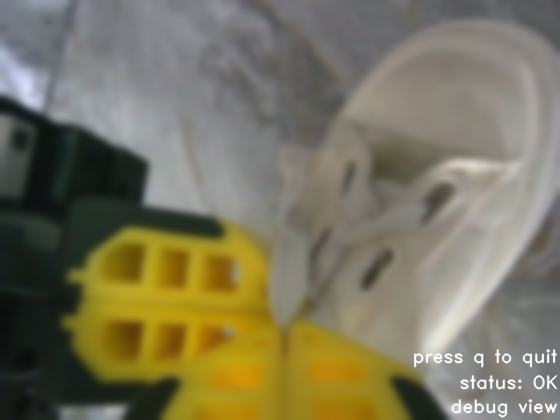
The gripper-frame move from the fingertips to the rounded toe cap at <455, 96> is 6 cm to the right, 6 cm up and 5 cm forward.
